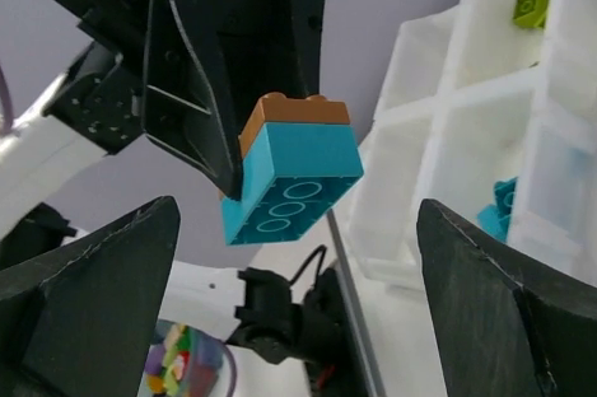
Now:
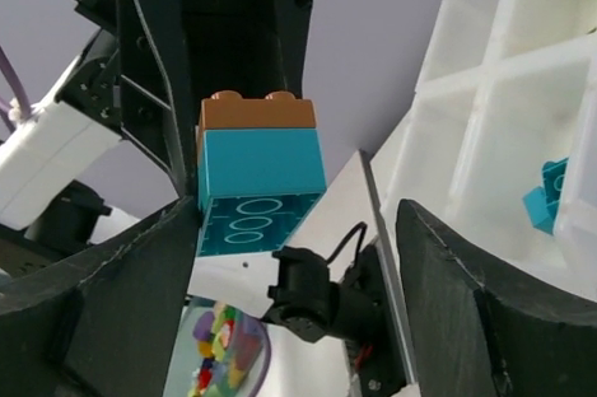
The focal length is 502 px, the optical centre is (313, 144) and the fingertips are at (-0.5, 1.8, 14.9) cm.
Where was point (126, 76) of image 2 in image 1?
[153, 86]
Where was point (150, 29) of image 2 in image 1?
[191, 42]
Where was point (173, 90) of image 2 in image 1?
[215, 95]
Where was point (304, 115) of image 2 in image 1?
[339, 113]
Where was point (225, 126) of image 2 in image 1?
[280, 120]
